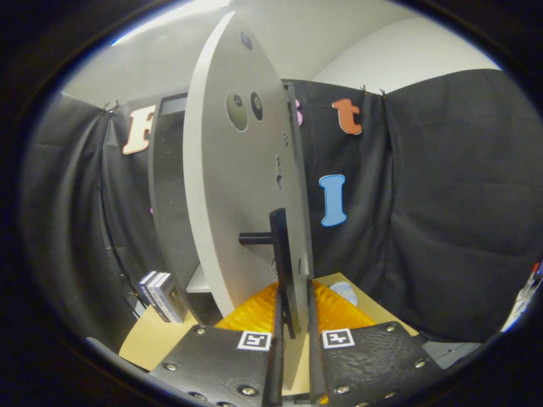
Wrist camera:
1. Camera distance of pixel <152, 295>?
About 23.0 centimeters
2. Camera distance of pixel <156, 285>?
About 23.6 centimeters
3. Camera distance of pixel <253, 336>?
About 6.2 centimeters
